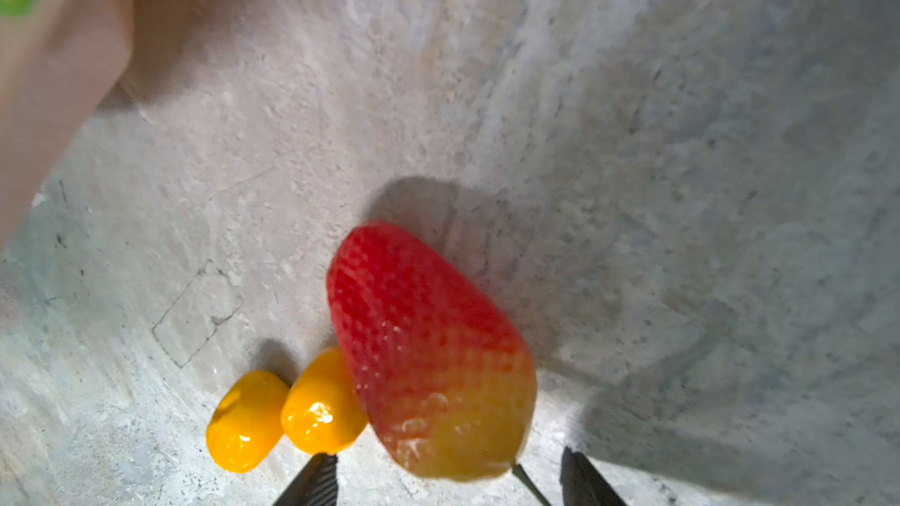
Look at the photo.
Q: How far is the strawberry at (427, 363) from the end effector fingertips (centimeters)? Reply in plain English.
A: The straight-line distance between the gripper tips and the strawberry at (427, 363) is 3.8 centimeters.
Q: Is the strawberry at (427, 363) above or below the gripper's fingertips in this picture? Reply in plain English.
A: In the picture, the strawberry at (427, 363) is above the gripper's fingertips.
